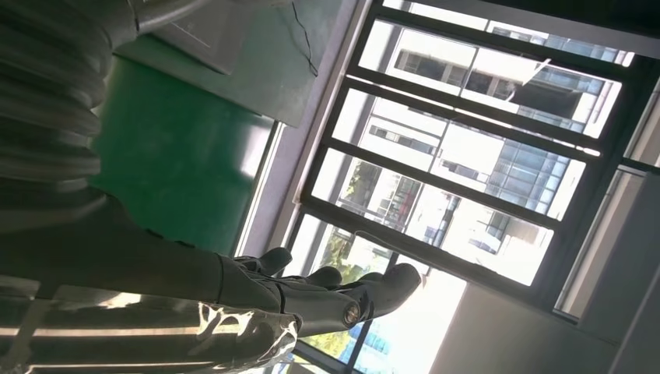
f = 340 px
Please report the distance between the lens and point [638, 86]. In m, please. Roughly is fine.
1.98 m from the camera.
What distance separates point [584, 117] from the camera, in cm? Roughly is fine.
About 208 cm.
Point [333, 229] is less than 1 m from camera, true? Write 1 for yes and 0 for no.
0
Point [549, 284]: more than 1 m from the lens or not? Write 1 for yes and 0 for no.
1
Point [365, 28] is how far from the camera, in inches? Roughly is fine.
99 in or so.
